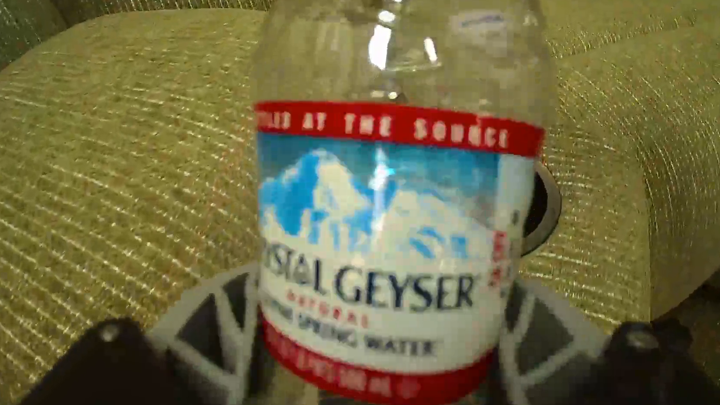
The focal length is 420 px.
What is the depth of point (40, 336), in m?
0.143
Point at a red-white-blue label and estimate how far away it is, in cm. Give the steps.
Pixel: (382, 215)
Opposite edges: (371, 402), (399, 106)
Apparent size = √((399 - 371)² + (402 - 106)²) = 297 px
Real size ≈ 5.3 cm
Depth = focal length × real size / apparent size = 420 × 5.3 / 297 = 7.5 cm
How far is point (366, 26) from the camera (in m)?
0.082
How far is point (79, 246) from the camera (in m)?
0.168
